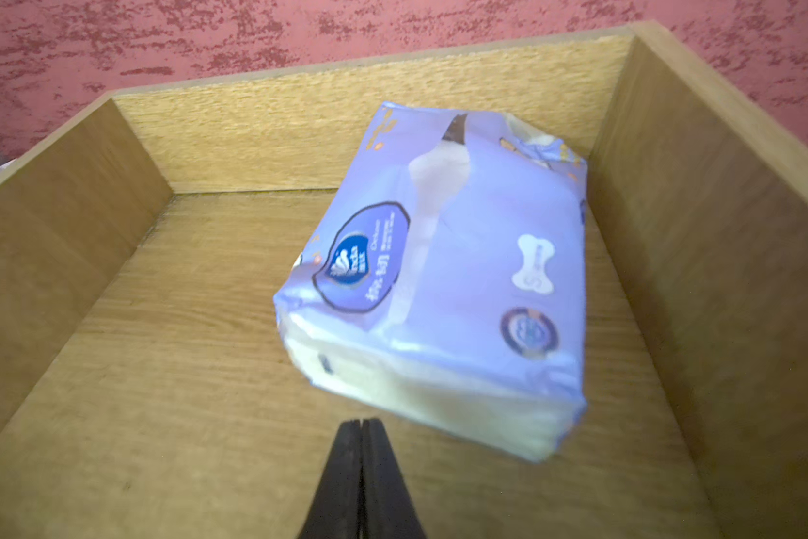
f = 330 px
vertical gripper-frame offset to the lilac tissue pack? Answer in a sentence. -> Moving 1.2 inches up aligns it.
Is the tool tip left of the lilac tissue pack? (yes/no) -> Yes
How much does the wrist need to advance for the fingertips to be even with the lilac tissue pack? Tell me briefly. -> Roughly 1.0 inches.
